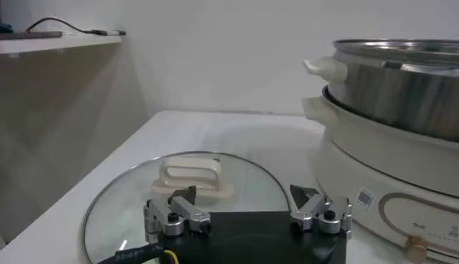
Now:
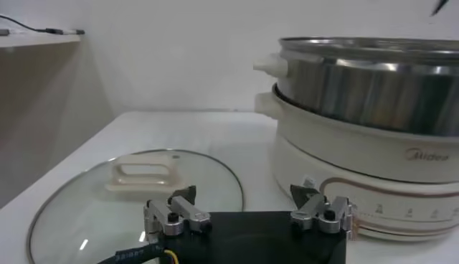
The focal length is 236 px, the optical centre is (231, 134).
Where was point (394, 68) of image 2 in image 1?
out of view
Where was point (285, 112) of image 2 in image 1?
[339, 118]
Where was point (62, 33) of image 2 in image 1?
[106, 34]
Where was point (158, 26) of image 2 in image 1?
[197, 27]
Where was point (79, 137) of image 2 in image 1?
[115, 134]
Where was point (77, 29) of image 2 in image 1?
[120, 30]
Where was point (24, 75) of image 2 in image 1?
[69, 74]
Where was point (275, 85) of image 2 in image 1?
[326, 88]
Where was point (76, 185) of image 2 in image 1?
[120, 184]
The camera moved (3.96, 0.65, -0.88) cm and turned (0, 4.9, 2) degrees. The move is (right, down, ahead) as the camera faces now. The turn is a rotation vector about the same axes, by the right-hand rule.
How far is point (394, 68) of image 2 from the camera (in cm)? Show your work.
Match in image 1: out of view, so can't triangulate
Estimated depth ≈ 20.6 cm
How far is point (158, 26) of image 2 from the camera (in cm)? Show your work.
Match in image 1: (197, 27)
Lens distortion: small
With the camera's turn undone = (197, 27) rotated by (0, -4.9, -2) degrees = (172, 27)
Disparity in x = 172 - 158 = 14 px
Pixels from centre = 172 - 231 = -59 px
Depth = (focal length × move right - pixels from centre × move ahead) / disparity = (236 × 3.96 - (-59) × (-0.88)) / 14 = (934.56 - 51.92) / 14 = 882.64 / 14 = 63.0 cm
